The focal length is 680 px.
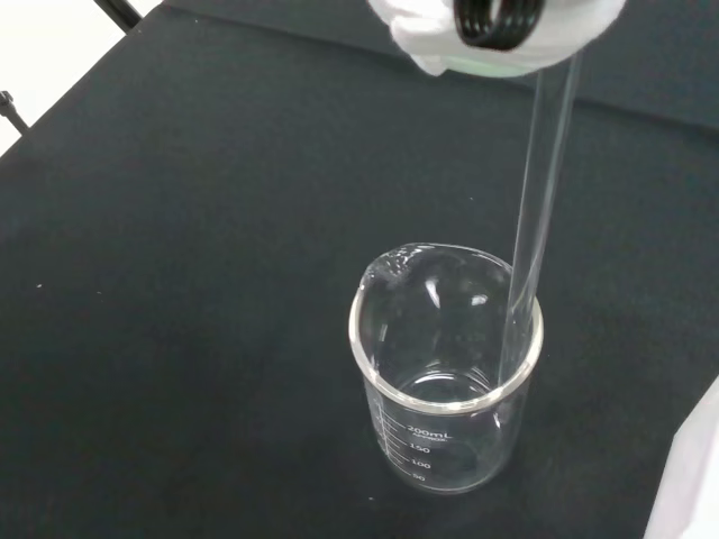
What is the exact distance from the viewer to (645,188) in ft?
1.282

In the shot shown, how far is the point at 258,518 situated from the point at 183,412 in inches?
2.62

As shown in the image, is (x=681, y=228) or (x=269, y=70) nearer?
(x=681, y=228)

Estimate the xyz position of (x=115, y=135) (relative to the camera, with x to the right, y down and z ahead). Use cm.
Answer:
(-16.5, -9.0, 46.0)

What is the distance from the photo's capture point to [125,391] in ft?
1.139

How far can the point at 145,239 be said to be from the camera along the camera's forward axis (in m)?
0.405

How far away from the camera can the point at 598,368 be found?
32.9 centimetres

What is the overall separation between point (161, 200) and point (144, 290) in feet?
0.218

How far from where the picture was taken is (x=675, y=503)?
0.253 metres

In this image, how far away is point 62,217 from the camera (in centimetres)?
42.1

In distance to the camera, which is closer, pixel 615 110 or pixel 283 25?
pixel 615 110

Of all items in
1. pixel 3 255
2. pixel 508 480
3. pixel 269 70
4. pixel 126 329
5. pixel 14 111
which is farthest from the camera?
pixel 14 111

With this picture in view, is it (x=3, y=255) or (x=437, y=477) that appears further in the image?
(x=3, y=255)

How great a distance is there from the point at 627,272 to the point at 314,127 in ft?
0.698

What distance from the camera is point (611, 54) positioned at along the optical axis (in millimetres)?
459

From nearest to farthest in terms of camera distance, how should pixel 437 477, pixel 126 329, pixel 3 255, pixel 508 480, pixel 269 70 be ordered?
pixel 437 477 < pixel 508 480 < pixel 126 329 < pixel 3 255 < pixel 269 70

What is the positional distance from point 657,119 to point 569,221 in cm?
9.9

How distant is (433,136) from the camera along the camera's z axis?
0.431 metres

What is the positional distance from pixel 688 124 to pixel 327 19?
0.261 metres

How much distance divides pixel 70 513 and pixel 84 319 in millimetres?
105

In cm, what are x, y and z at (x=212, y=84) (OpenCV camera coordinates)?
(-10.4, -13.0, 48.1)

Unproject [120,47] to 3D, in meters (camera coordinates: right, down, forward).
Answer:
(-0.180, -0.166, 0.515)

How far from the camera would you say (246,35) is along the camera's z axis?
0.510m
